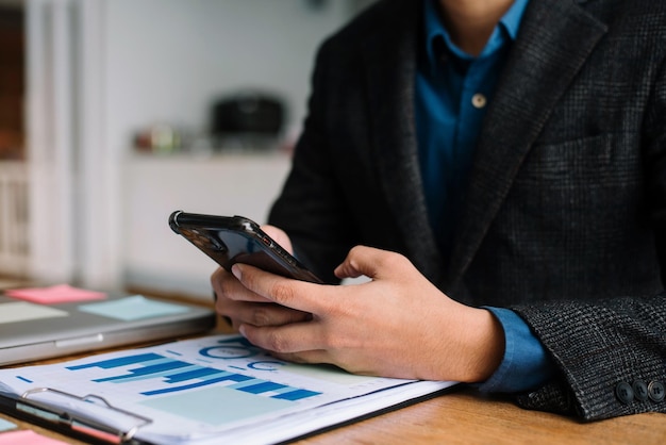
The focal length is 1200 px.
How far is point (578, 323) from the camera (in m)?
0.78
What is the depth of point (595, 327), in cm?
78.4
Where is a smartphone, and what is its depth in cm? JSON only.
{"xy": [237, 244], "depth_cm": 76.6}
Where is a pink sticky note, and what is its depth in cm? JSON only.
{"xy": [54, 294], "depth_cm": 101.6}
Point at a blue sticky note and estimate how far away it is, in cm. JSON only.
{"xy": [133, 308], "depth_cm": 96.3}
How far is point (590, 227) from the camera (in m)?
1.00
